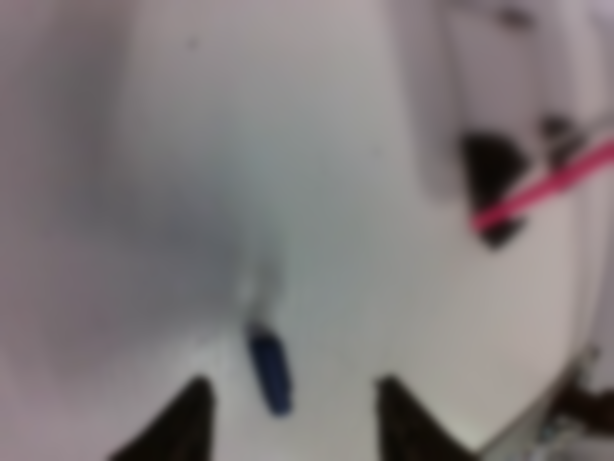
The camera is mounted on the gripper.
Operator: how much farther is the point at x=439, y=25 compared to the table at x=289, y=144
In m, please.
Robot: 0.035 metres
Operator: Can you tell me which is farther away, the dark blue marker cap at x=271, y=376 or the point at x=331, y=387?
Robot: The point at x=331, y=387
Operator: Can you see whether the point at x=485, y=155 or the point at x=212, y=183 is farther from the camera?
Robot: The point at x=485, y=155
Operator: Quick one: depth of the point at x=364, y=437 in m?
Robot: 0.176 metres
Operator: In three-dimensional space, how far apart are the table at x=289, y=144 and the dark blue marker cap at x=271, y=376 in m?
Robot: 0.098 metres
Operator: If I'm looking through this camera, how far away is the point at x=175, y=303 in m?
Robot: 0.118 metres
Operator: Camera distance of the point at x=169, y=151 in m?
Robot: 0.111 metres
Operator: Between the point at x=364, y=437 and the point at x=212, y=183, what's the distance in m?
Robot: 0.178 metres
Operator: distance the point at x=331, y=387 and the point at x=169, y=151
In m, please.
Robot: 0.137 metres
